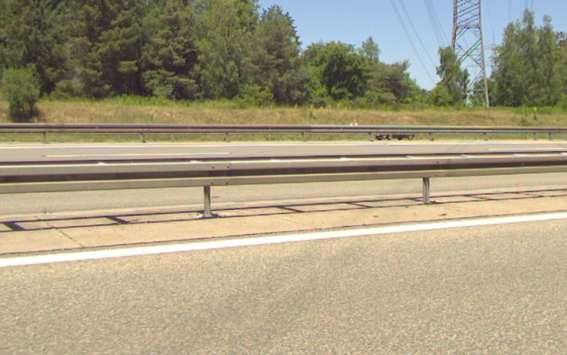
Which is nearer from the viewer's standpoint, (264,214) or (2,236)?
(2,236)

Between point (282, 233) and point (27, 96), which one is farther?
point (27, 96)

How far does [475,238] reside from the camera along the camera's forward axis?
28.7 ft

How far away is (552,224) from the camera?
9909mm

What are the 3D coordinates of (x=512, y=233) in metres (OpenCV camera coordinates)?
(2.76, 0.63, 9.06)

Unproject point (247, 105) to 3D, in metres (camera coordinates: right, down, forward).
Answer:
(-3.92, -7.39, 76.06)

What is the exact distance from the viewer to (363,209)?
35.1 feet

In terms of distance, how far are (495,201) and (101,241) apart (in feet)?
22.0

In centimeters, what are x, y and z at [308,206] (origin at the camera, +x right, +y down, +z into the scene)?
(35, 41, 1088)

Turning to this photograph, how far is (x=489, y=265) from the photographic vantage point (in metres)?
7.27

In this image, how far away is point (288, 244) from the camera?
313 inches

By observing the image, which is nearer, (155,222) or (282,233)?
(282,233)

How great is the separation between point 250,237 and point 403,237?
1826mm

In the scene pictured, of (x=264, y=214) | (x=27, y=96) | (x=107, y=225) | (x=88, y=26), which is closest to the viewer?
(x=107, y=225)

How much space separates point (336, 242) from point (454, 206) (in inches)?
146

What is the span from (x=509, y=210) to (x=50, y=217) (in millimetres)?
6594

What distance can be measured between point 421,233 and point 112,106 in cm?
6077

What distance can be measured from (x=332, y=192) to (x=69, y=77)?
228 feet

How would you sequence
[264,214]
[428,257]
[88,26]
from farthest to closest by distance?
[88,26] → [264,214] → [428,257]

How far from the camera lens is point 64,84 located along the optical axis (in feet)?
251

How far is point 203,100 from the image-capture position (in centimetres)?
7707

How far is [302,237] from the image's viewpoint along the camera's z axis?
27.5 ft

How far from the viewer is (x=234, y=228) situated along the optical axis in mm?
8783
